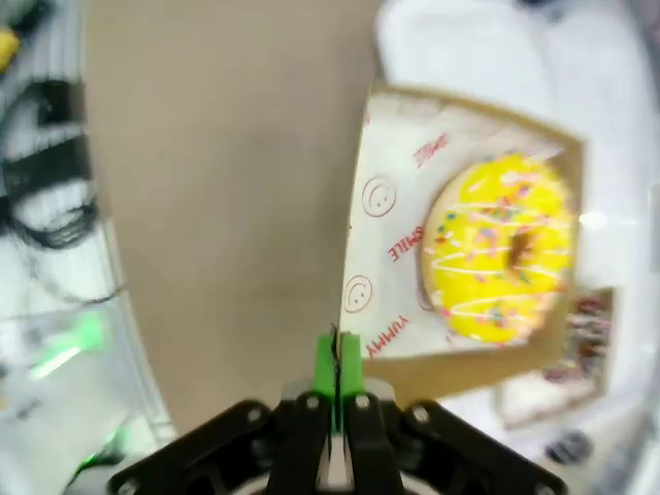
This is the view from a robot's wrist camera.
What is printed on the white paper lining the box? Red smiley faces and words like "SMILE" and "YUMMY"
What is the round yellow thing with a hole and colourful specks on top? It is a donut with yellow icing, white drizzle and sprinkles.
From the camera, how far is the yellow-iced donut seen at (503, 257) in inches? 6.9in
Using depth, how far is the point at (259, 236) from the yellow-iced donut seen at (503, 257) in inches? 7.3in
Going by depth from the camera, is the point at (199, 131) the nearer one relative to the point at (481, 417)? Yes
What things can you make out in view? A donut, an open box with printed paper, black cables, and green-tipped gripper fingers
